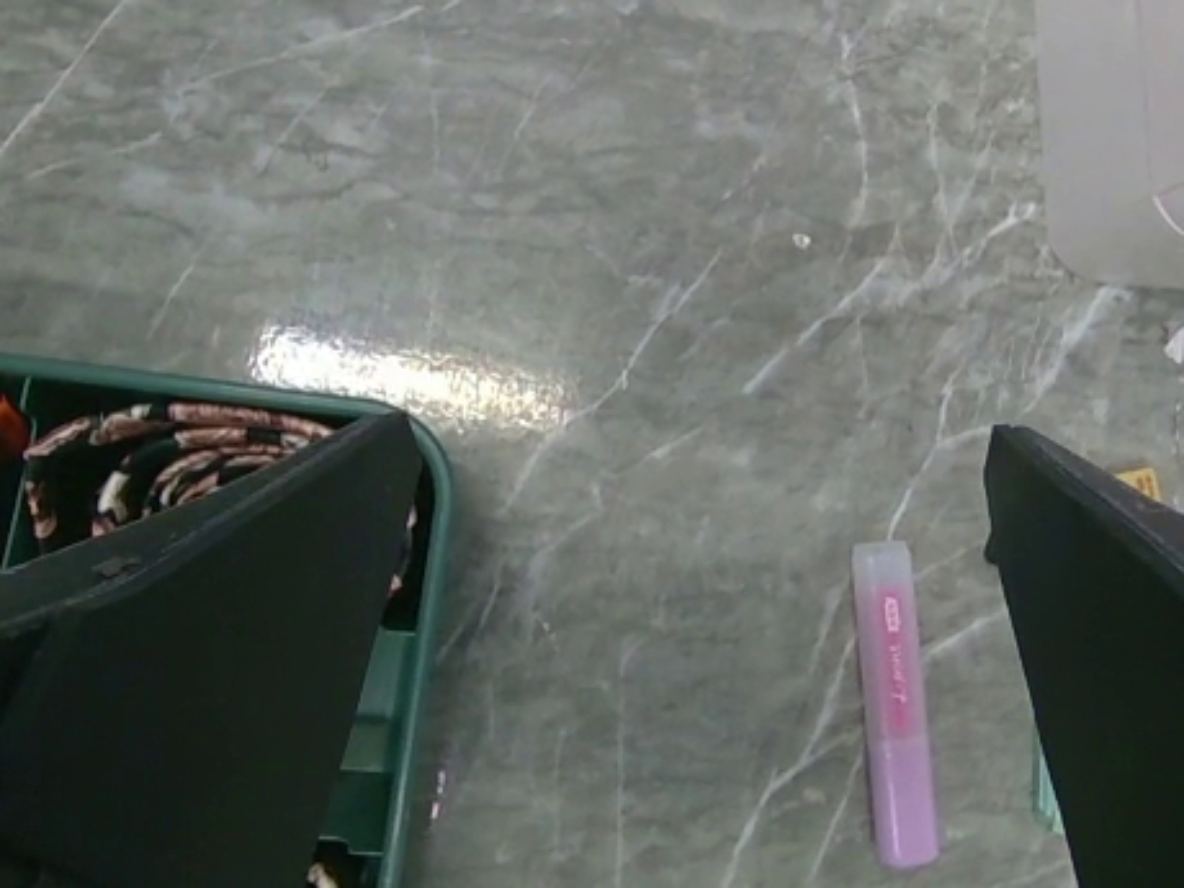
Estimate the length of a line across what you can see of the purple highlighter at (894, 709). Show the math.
Real span ≈ 11.6 cm
Edges: (879, 545), (909, 865)
Span in the image = √((909 - 879)² + (865 - 545)²) = 321 px
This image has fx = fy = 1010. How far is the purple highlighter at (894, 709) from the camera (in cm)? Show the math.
Depth = focal length · real span / span in the image = 1010 · 11.6 / 321 = 36.5 cm
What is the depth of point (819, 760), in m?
0.38
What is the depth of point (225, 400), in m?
0.29
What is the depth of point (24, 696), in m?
0.07
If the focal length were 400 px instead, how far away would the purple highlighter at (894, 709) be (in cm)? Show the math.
Depth = focal length · real span / span in the image = 400 · 11.6 / 321 = 14.5 cm
